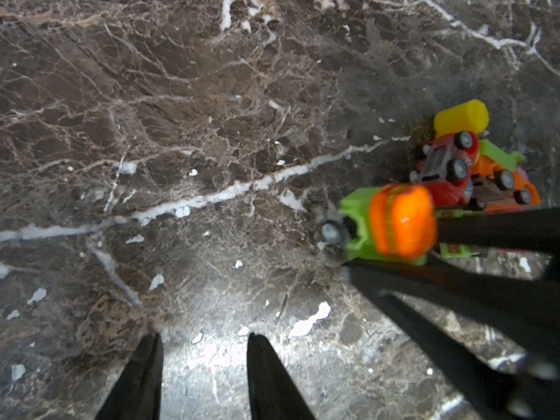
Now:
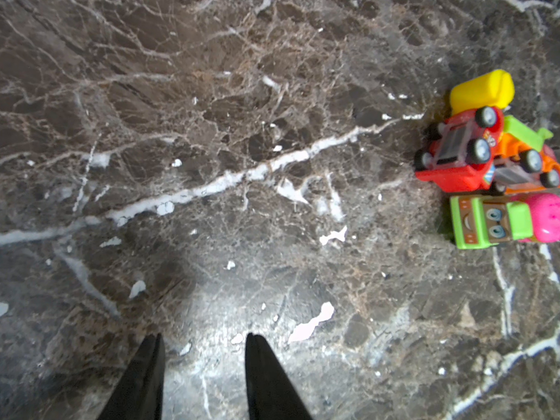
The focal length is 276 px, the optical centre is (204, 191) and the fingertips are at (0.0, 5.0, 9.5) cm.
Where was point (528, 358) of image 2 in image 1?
[511, 364]
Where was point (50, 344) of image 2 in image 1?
[80, 327]
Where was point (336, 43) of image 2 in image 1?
[333, 73]
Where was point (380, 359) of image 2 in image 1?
[373, 357]
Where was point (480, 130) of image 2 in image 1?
[459, 152]
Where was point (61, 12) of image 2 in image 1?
[100, 43]
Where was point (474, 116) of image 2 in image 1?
[453, 139]
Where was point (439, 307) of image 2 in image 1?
[426, 311]
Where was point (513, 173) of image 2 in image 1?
[490, 190]
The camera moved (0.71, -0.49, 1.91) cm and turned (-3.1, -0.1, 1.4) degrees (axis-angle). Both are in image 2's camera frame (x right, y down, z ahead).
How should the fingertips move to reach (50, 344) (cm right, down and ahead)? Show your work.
Same point in image 1: (80, 327)
Lens distortion: small
Corrected for the turn = (80, 327) rotated by (3.1, 0.1, -1.4) degrees = (87, 312)
Shift in x = 87 - 50 = 37 px
Pixels from centre = 87 - 204 = -117 px
Depth = (focal length × move right - pixels from centre × move ahead) / shift = (276 × 0.71 - (-117) × 1.91) / 37 = (195.96 - (-223.47)) / 37 = 419.43 / 37 = 11.3 cm
Right of the camera ≈ -6.3 cm
Down from the camera ≈ 5.9 cm
From the fingertips = (right, down, depth) - fingertips = (-6.3, 5.9, 11.3) - (0.0, 5.0, 9.5) = (-6.3, 0.9, 1.8) cm
Would closing now pinch that exact spot? no
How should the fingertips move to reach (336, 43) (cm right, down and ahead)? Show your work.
Same point in image 1: (333, 73)
Lens distortion: small
Corrected for the turn = (333, 73) rotated by (3.1, 0.1, -1.4) degrees = (334, 52)
Shift in y = 52 - 43 = 9 px, too small to triangulate
Depth by eye ≈ 16.1 cm
Right of the camera ≈ 7.7 cm
Down from the camera ≈ -8.0 cm
From the fingertips = (right, down, depth) - fingertips = (7.7, -8.0, 16.1) - (0.0, 5.0, 9.5) = (7.7, -13.0, 6.6) cm
Would closing now pinch that exact spot? no
